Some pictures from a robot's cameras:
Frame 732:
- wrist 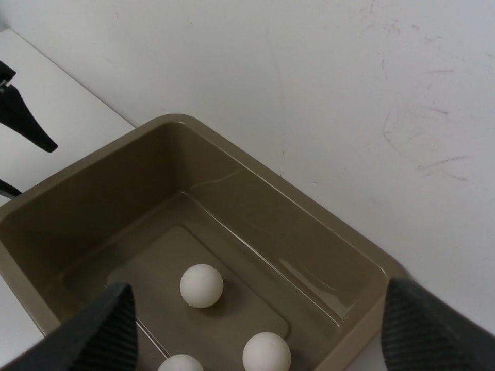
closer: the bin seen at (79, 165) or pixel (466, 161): pixel (466, 161)
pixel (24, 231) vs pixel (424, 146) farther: pixel (24, 231)
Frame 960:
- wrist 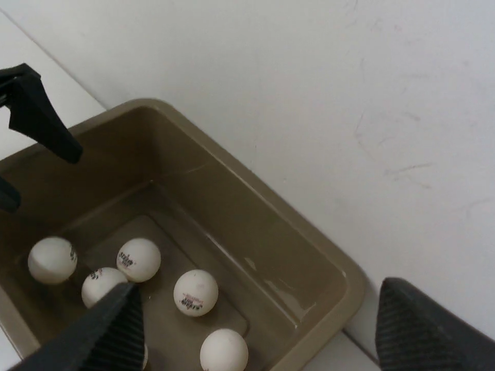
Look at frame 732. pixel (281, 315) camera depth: 0.44 m
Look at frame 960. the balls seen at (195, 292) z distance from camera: 0.40 m
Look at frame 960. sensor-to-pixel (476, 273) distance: 0.30 m
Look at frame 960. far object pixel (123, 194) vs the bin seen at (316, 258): pixel (123, 194)
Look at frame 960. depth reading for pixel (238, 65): 0.37 m
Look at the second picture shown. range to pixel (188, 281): 0.41 m
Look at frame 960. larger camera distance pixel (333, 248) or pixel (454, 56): pixel (333, 248)
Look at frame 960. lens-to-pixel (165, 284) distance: 0.45 m
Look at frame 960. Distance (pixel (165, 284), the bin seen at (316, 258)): 0.15 m
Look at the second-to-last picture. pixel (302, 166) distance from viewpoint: 0.40 m
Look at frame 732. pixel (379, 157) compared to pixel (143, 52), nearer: pixel (379, 157)
